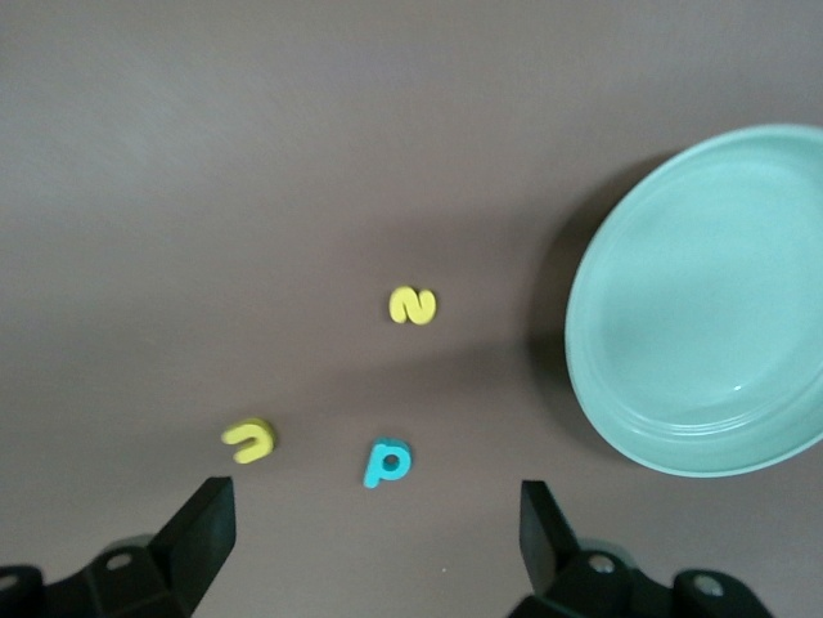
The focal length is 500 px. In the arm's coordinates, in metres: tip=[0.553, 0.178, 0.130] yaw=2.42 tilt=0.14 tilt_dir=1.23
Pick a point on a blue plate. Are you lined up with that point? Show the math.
Blue plate: pixel (696, 316)
Spot straight below the gripper: (382, 360)
Error right in the image ≈ 0.186 m
Error up in the image ≈ 0.022 m
Image right, in the arm's axes = (cos(yaw), sin(yaw)) = (cos(2.42), sin(2.42)) = (-0.751, 0.661)
Image up, in the arm's axes = (-sin(yaw), cos(yaw)) = (-0.661, -0.751)
Move = error right × image right + error up × image up = 0.186 × (-0.751, 0.661) + 0.022 × (-0.661, -0.751) = (-0.154, 0.106) m
New position = tip + move = (0.553, 0.178) + (-0.154, 0.106) = (0.399, 0.284) m
Length of the move = √((-0.154)² + 0.106²) = 0.187 m
Lined up (within 0.02 m)? 0.187 ≥ 0.02, so no
